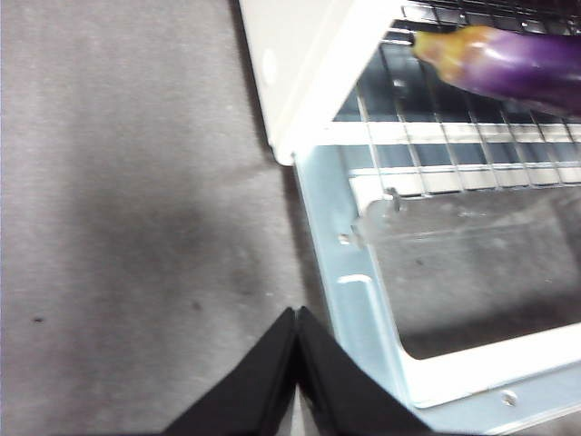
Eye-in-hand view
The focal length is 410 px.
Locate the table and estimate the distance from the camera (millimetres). 137,228, 232mm
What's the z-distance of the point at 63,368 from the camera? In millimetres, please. 196mm
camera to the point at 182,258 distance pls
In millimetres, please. 233mm
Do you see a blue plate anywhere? no
